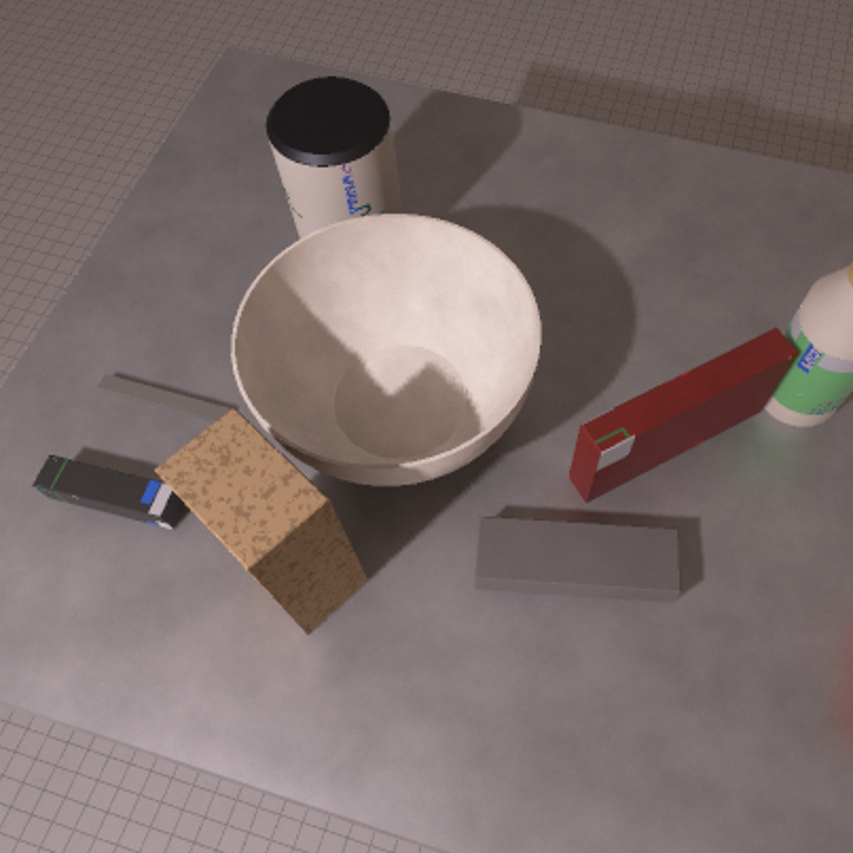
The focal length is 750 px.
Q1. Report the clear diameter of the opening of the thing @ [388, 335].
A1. 6.6 in

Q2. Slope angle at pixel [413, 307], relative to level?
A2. 46°

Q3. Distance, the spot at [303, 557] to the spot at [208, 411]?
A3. 7.0 in

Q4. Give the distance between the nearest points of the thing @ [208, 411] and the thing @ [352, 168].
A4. 4.7 in

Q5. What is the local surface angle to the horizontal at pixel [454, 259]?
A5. 75°

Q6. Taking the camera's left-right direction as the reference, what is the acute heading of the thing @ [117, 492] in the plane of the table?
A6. 17°

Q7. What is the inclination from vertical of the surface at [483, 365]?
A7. 47°

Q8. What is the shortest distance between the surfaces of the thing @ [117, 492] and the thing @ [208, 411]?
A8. 2.1 in

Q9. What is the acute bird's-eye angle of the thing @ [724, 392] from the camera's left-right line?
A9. 27°

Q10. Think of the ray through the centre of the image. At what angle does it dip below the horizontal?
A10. 60°

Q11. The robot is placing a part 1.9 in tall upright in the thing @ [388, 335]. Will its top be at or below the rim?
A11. yes

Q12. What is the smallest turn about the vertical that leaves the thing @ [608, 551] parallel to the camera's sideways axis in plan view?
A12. 6°

